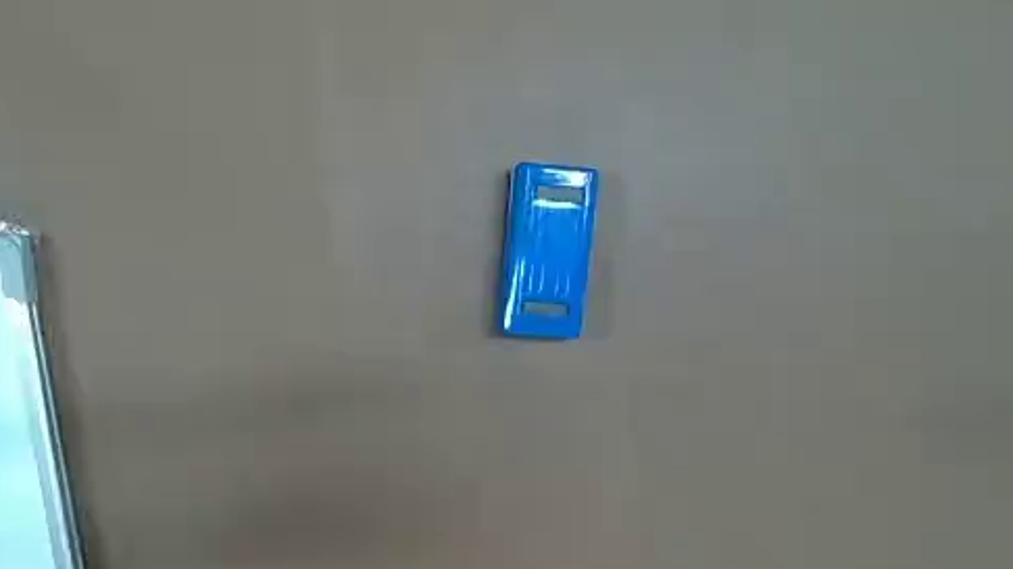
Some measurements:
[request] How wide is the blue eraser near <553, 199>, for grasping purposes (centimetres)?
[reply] Close to 5.5cm.
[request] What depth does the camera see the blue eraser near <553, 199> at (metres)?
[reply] 0.508m from the camera.
